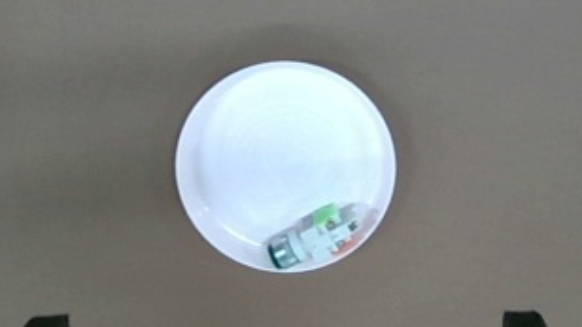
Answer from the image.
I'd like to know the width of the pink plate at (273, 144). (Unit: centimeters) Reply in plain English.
From the image, the width of the pink plate at (273, 144) is estimated at 18.7 centimeters.
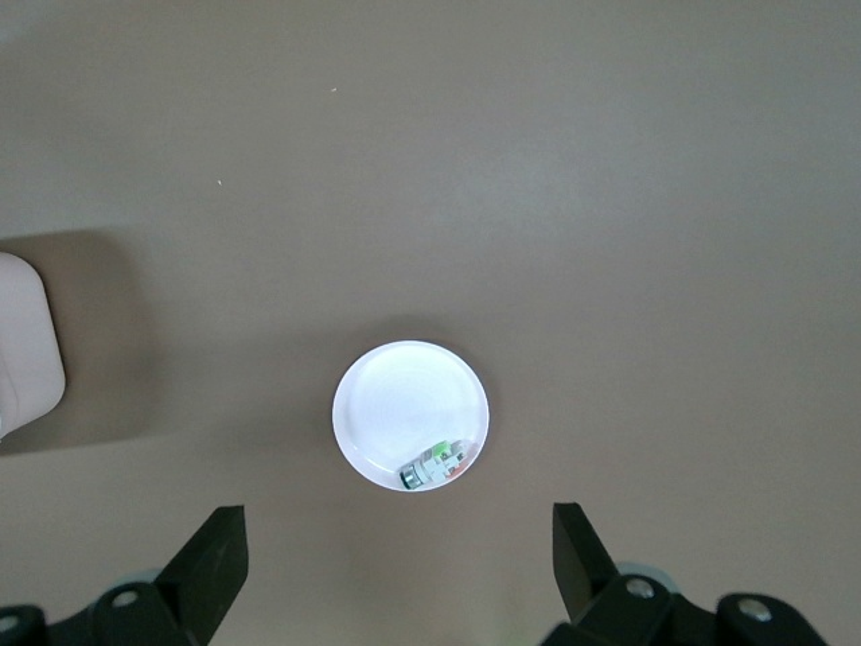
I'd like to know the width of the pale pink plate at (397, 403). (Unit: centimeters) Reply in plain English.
From the image, the width of the pale pink plate at (397, 403) is estimated at 18.3 centimeters.
